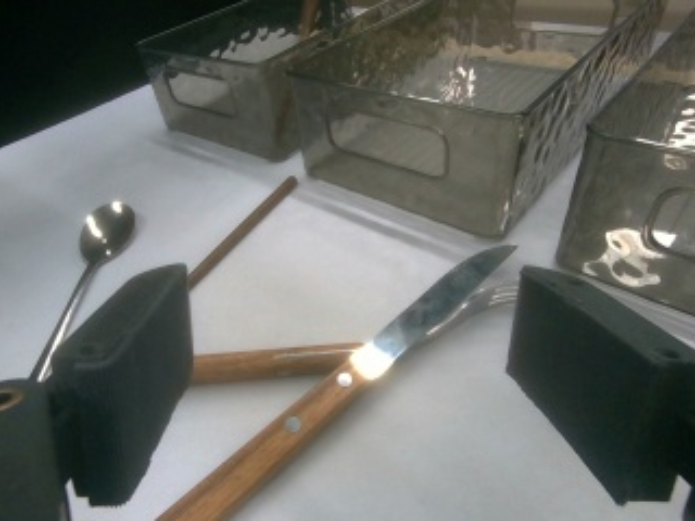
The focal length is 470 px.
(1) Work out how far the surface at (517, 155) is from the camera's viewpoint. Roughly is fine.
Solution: 24 centimeters.
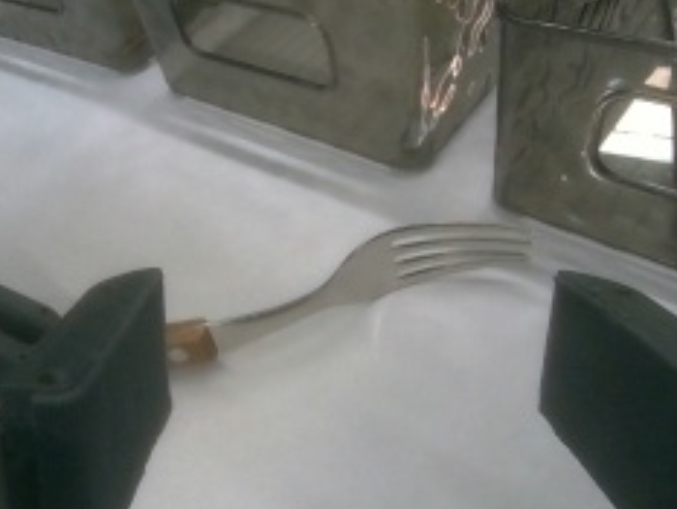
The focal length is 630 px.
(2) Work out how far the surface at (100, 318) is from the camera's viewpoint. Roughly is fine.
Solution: 8 centimeters.
